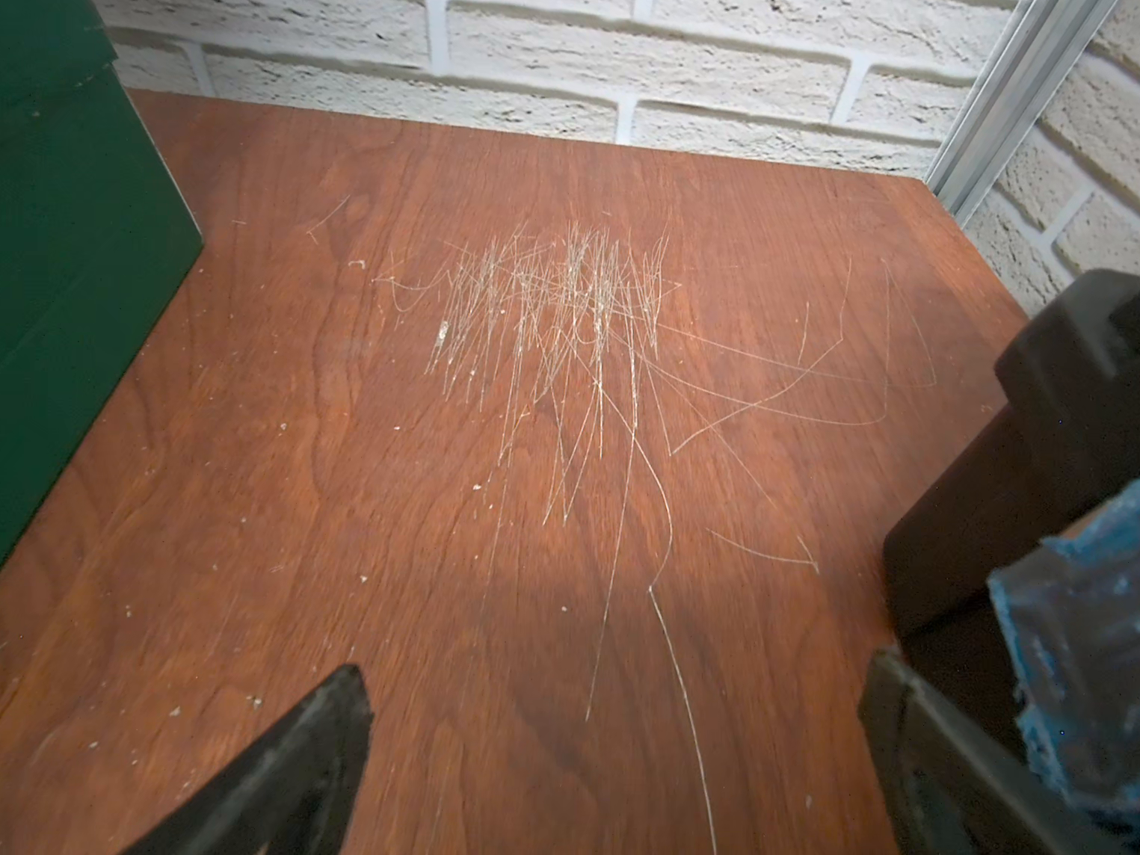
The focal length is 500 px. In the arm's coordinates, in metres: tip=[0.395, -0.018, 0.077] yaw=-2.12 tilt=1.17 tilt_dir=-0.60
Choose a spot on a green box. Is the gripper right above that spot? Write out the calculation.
Green box: at (30, 275)
Where the gripper would land: (599, 751)
Offset right in the image ≈ -0.193 m
Offset up in the image ≈ 0.110 m
Image right, in the arm's axes = (cos(yaw), sin(yaw)) = (cos(-2.12), sin(-2.12)) = (-0.522, -0.853)
Image up, in the arm's axes = (-sin(yaw), cos(yaw)) = (0.853, -0.522)
Move = offset right * image right + offset up * image up = -0.193 * (-0.522, -0.853) + 0.110 * (0.853, -0.522) = (0.195, 0.107) m
New position = tip + move = (0.395, -0.018) + (0.195, 0.107) = (0.590, 0.089) m
Distance to move = sqrt(0.195^2 + 0.107^2) = 0.222 m
Lined up (within 0.02 m)? 0.222 >= 0.02, so no
